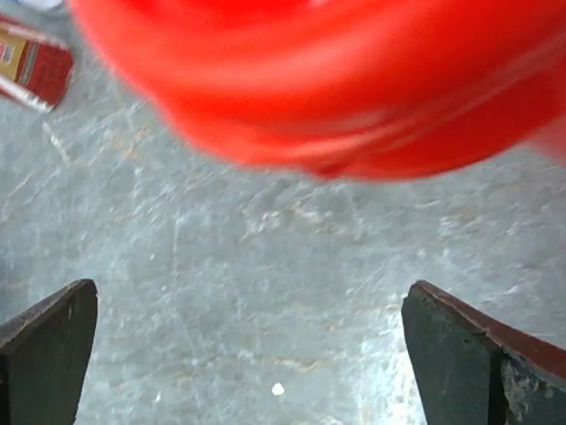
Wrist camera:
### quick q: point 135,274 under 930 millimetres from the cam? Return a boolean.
True

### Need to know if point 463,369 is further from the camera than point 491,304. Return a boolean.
False

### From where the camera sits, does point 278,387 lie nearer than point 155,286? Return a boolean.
True

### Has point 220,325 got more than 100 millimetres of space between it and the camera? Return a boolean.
True

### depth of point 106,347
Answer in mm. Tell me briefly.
Close to 394 millimetres.

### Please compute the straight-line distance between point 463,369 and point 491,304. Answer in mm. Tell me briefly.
The distance is about 152 millimetres.

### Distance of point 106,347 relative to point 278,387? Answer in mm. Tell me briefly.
roughly 157 millimetres

